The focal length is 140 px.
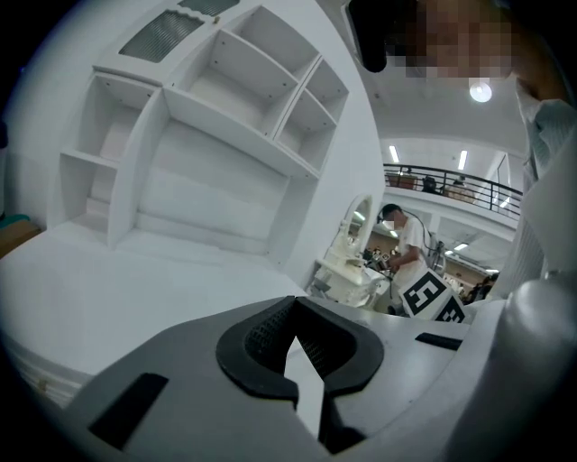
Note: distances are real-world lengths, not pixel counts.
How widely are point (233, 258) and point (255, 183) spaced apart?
41.2 cm

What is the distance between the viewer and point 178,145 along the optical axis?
434 millimetres

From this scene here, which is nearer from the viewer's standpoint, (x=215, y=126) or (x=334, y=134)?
(x=215, y=126)

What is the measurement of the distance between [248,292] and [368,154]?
1.788 metres

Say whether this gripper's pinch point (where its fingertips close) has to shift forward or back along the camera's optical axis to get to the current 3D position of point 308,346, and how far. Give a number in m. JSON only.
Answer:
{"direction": "back", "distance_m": 0.027}

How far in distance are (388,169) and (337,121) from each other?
4.701 meters

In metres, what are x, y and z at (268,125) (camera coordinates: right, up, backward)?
(-0.099, 0.446, -0.492)

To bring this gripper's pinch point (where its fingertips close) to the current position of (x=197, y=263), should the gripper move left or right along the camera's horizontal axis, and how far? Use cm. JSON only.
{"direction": "left", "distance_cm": 35.8}

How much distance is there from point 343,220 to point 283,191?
80.9 cm

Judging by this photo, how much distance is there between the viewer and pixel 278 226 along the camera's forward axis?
81.2 cm

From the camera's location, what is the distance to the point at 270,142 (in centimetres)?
44.8

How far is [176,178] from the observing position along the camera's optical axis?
473 mm

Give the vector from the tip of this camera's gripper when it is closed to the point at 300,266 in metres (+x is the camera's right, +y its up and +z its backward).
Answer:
(0.072, -0.262, -1.055)

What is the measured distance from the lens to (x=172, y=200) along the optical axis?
48.8cm

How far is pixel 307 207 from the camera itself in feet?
2.193

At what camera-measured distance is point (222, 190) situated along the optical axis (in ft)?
2.027

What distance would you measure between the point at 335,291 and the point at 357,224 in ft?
3.182

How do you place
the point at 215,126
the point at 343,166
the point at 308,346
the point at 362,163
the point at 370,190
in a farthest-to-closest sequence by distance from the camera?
the point at 370,190 → the point at 362,163 → the point at 343,166 → the point at 215,126 → the point at 308,346

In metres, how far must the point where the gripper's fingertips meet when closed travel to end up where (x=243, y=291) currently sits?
0.389

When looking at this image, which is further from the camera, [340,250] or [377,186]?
[377,186]

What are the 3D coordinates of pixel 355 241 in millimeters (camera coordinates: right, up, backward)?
(846, -142, -1700)

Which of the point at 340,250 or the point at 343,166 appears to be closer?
the point at 343,166

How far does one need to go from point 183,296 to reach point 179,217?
0.414 metres

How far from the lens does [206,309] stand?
278mm

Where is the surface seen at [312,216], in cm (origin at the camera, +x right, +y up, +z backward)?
(16.2, 11.3, -104.8)

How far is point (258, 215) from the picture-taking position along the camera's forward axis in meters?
0.778

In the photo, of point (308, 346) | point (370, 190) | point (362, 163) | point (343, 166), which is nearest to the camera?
point (308, 346)
